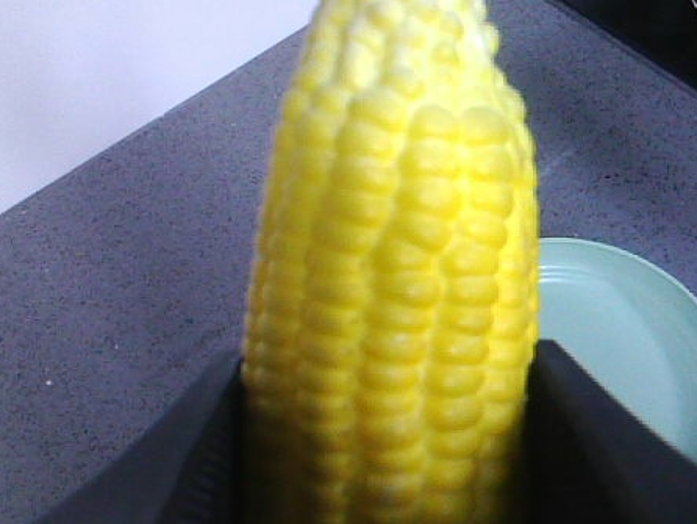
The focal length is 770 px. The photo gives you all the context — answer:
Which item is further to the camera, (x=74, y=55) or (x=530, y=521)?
(x=74, y=55)

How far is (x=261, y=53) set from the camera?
680 mm

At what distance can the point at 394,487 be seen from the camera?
3.82 inches

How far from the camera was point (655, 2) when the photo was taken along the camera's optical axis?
2.147 ft

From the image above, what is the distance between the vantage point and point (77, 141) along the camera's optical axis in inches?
24.48

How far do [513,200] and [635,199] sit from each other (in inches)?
19.64

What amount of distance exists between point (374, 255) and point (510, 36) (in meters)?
0.608

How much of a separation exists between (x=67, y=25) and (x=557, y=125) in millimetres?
371

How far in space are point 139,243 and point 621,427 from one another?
0.537 meters

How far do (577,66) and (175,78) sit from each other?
333mm

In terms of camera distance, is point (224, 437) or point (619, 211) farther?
point (619, 211)

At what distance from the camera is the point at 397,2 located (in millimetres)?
99

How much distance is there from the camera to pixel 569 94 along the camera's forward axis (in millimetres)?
619

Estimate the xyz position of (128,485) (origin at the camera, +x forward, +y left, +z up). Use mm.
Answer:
(86, 23, -23)

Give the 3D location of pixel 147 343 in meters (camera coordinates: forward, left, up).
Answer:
(0.551, 0.138, -0.055)

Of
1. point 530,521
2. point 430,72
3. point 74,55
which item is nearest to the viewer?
point 530,521

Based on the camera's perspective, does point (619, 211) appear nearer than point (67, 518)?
No

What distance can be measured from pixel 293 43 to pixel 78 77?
0.187 metres

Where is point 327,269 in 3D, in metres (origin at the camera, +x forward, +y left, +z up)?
(0.100, 0.003, -0.001)

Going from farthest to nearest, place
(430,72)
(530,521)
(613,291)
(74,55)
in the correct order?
1. (74,55)
2. (613,291)
3. (430,72)
4. (530,521)

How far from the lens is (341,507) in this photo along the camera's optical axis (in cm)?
7.7

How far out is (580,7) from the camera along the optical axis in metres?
0.660

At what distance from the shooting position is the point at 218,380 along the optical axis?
0.361 ft
